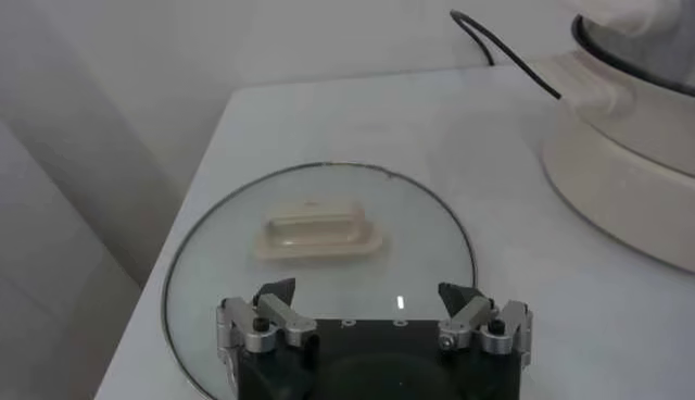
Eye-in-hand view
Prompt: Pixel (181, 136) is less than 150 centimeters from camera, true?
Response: Yes

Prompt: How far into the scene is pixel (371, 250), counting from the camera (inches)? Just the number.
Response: 12.1

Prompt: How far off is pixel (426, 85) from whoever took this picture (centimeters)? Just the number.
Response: 57.5

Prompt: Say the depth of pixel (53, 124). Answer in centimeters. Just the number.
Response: 64.7

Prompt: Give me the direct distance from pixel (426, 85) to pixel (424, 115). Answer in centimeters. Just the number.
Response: 9.1

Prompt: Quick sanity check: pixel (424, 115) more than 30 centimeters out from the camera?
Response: Yes

